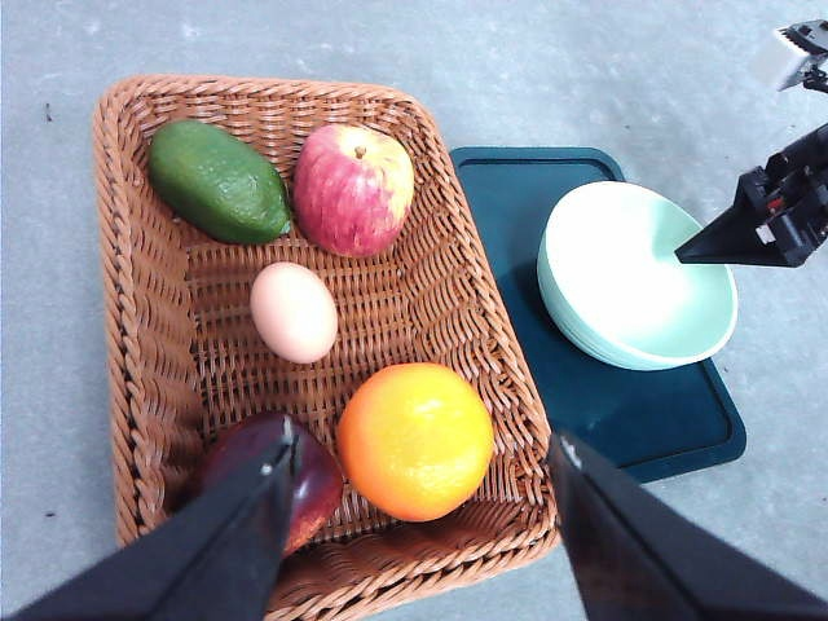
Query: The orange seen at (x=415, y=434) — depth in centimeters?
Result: 27 centimetres
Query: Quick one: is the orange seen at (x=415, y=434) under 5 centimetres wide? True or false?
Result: false
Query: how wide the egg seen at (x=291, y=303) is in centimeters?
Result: 4 centimetres
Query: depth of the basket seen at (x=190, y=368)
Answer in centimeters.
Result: 31 centimetres
